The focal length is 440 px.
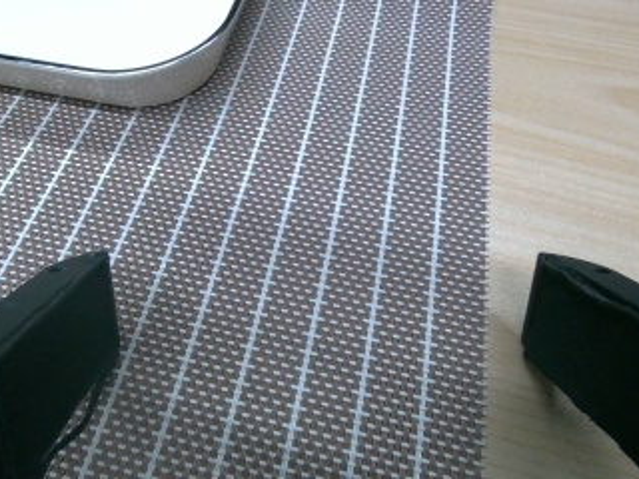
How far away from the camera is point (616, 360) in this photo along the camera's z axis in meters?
0.069

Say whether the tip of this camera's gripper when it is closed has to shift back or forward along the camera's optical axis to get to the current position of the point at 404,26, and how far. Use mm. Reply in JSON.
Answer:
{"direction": "forward", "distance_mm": 37}

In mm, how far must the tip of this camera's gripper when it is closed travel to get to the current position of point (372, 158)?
34

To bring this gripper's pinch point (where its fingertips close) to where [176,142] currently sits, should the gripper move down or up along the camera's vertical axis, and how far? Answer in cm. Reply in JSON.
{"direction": "up", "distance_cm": 3.4}

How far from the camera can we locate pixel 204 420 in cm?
8.7

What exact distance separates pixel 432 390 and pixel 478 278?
0.030 meters

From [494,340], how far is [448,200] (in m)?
0.037

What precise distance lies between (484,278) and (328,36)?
9.3cm

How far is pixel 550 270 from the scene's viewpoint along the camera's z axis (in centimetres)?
8.0

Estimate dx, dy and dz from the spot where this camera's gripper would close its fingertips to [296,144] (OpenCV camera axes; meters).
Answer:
(-0.005, -0.033, 0.010)

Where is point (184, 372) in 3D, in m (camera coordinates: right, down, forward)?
(-0.029, 0.029, 0.092)

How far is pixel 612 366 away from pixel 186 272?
8.4 cm

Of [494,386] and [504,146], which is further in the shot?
[504,146]

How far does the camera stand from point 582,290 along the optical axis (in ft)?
0.242

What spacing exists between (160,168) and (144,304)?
0.129ft

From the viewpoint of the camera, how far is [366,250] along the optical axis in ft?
0.356

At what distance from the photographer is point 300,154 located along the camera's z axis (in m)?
0.121

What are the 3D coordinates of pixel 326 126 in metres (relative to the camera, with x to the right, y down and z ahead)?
(0.002, -0.033, 0.126)

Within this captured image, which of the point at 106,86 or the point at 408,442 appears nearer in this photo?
the point at 408,442

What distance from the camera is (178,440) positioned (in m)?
0.085

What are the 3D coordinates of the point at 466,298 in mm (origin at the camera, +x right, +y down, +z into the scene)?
(34, 14, 105)

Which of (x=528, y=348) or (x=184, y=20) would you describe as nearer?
(x=528, y=348)

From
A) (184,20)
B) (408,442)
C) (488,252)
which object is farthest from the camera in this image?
(184,20)

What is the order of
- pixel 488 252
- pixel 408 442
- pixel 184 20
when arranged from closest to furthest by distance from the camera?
1. pixel 408 442
2. pixel 488 252
3. pixel 184 20

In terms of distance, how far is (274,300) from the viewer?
0.330 feet

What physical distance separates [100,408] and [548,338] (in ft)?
0.290

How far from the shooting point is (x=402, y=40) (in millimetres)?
146
